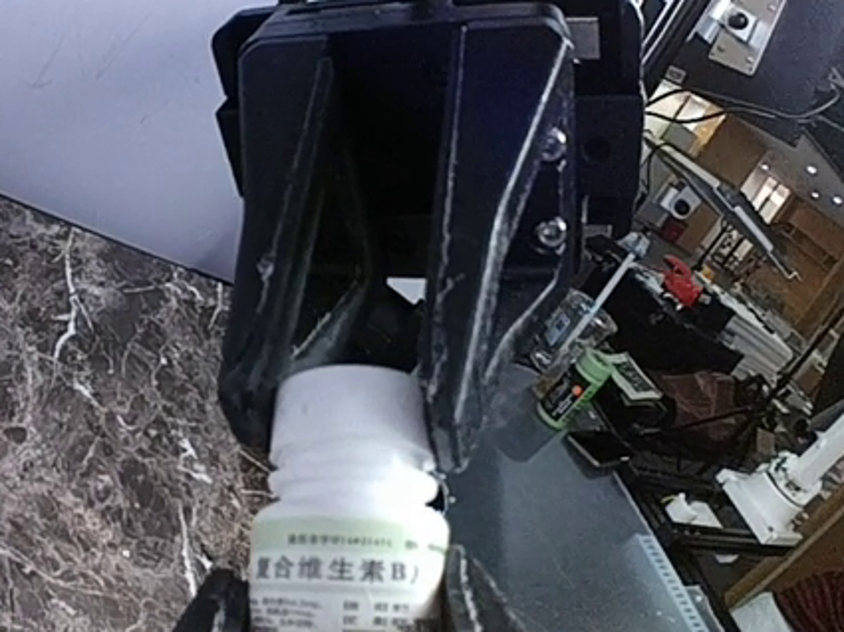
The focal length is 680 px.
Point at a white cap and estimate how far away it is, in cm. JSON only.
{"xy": [330, 404], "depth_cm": 9.0}
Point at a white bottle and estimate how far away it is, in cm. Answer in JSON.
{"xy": [348, 563], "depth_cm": 7.6}
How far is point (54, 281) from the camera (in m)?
0.57
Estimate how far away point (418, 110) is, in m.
0.14
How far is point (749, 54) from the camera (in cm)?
72.4
